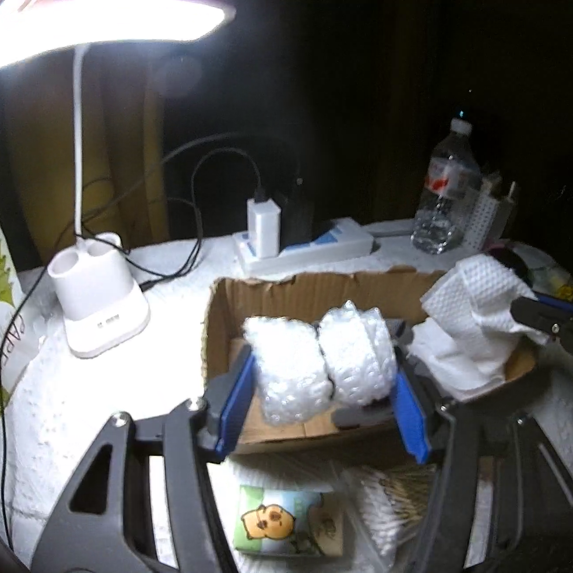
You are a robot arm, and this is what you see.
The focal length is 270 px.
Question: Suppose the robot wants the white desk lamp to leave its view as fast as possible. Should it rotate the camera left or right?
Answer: Right.

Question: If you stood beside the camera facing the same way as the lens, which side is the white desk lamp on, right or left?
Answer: Left.

